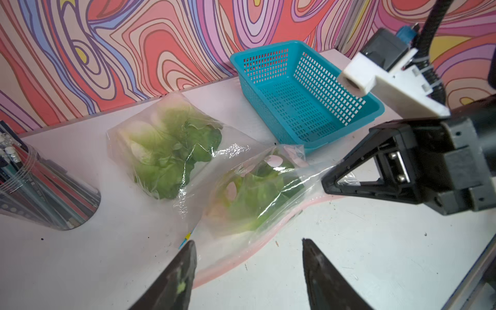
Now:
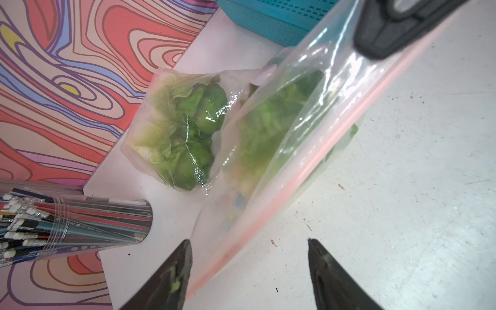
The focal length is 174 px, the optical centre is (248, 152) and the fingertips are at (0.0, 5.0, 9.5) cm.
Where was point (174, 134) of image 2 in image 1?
[176, 150]
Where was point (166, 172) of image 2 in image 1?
[150, 175]
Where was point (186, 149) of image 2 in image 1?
[176, 165]
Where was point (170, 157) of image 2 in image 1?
[163, 166]
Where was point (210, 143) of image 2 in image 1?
[192, 168]
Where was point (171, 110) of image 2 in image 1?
[181, 131]
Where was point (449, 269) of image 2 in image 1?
out of view
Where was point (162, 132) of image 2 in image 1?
[163, 142]
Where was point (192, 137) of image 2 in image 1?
[184, 158]
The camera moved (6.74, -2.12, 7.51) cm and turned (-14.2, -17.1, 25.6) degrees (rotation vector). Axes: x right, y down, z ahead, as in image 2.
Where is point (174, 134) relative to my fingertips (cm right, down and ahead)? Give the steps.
Same point in image 1: (176, 150)
Lens distortion: small
Corrected for the turn = (176, 150) rotated by (14.2, 17.1, -25.6) degrees = (226, 128)
Disparity in x = 226 - 174 = 52 px
Pixels from centre = 226 - 248 = -22 px
Depth = (focal length · move right - pixels from centre · move ahead) / disparity = (174 · 6.74 - (-22) · 7.51) / 52 = (1172.76 - (-165.22)) / 52 = 1337.98 / 52 = 25.7 cm
Right of the camera ≈ -11.1 cm
Down from the camera ≈ -2.5 cm
Offset = (right, down, depth) - fingertips = (-11.1, -2.5, 25.7) - (0.0, 5.0, 9.5) = (-11.1, -7.5, 16.2) cm
Is that point where the fingertips would close? no
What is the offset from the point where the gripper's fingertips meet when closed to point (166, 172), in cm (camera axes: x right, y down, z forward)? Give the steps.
Same point in image 1: (150, 175)
Lens distortion: small
Corrected for the turn = (150, 175) rotated by (14.2, 17.1, -25.6) degrees = (218, 157)
Disparity in x = 218 - 166 = 52 px
Pixels from centre = 218 - 248 = -30 px
Depth = (focal length · move right - pixels from centre · move ahead) / disparity = (174 · 6.74 - (-30) · 7.51) / 52 = (1172.76 - (-225.3)) / 52 = 1398.06 / 52 = 26.9 cm
Right of the camera ≈ -12.8 cm
Down from the camera ≈ 2.9 cm
Offset = (right, down, depth) - fingertips = (-12.8, 2.9, 26.9) - (0.0, 5.0, 9.5) = (-12.8, -2.1, 17.4) cm
Is that point where the fingertips would close? no
